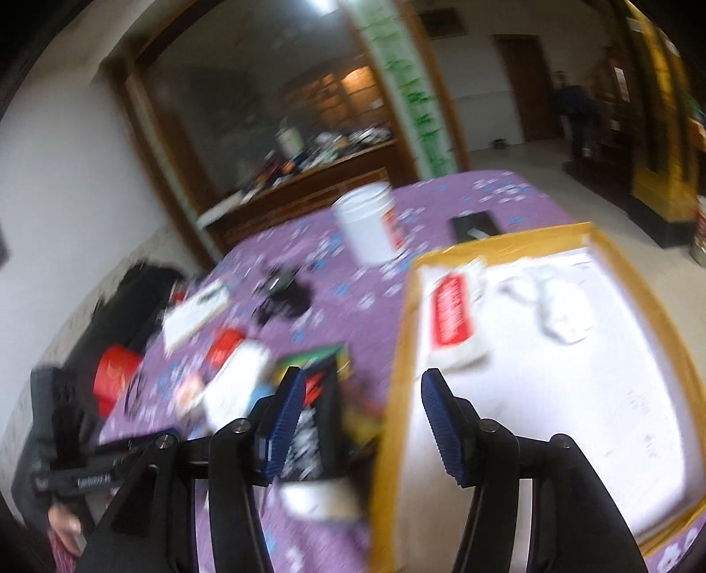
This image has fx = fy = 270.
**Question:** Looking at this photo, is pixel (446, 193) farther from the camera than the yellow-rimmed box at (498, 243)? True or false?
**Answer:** true

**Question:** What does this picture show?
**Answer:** A tilted, slightly blurry indoor view past black gripper fingers shows a cluttered table with a white container edged in yellow, a white bucket and various packages, with a large mirror or window and a person in the background.

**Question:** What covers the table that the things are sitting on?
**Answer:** A purple patterned tablecloth

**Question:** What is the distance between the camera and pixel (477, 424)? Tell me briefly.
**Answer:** The distance between the lens and pixel (477, 424) is 8 centimetres.

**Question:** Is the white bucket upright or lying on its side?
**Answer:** Upright

